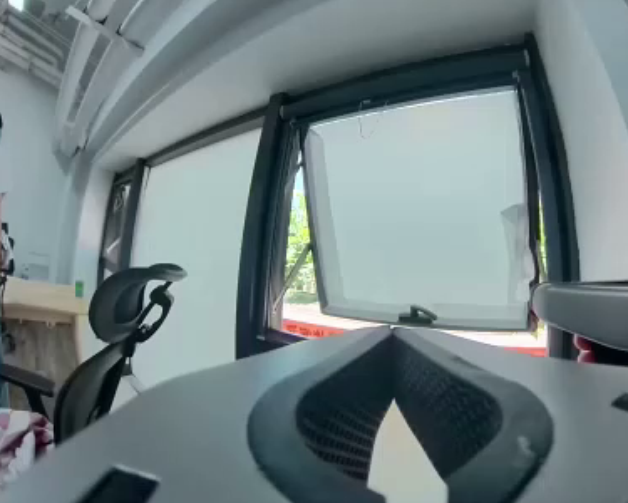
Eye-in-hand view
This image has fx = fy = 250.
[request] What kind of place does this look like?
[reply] An indoor office or workspace
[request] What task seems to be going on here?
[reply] Possibly opening or closing a window
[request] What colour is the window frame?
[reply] Dark grey or black
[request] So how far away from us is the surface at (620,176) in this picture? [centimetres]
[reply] 15.9
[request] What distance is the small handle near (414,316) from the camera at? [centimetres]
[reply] 85.7
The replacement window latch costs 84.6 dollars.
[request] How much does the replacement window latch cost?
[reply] The replacement window latch costs 84.6 dollars.
